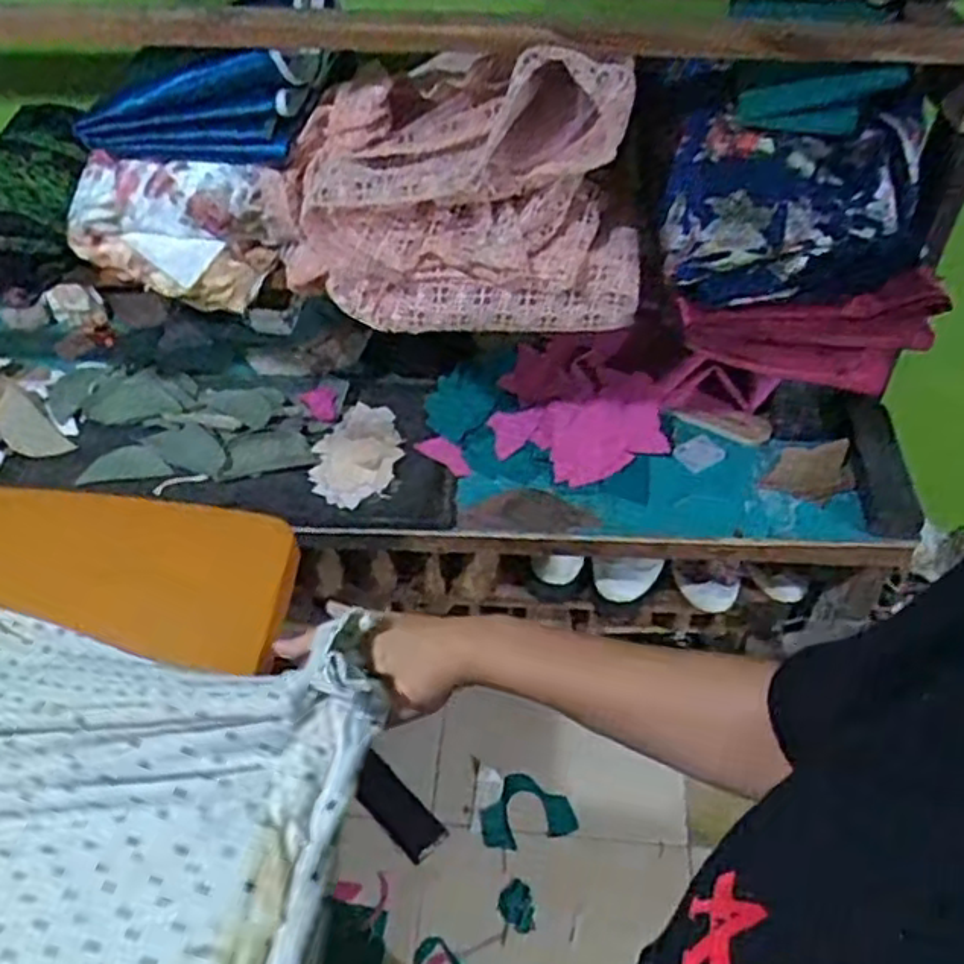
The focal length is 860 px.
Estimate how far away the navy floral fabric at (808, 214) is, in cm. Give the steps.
Opposite edges: (661, 202), (917, 202)
True size ≈ 22.4 cm
Size in the image = 917 − 661 = 256 px
Distance from the camera = focal length × true size / size in the image = 860 × 22.4 / 256 = 75.2 cm
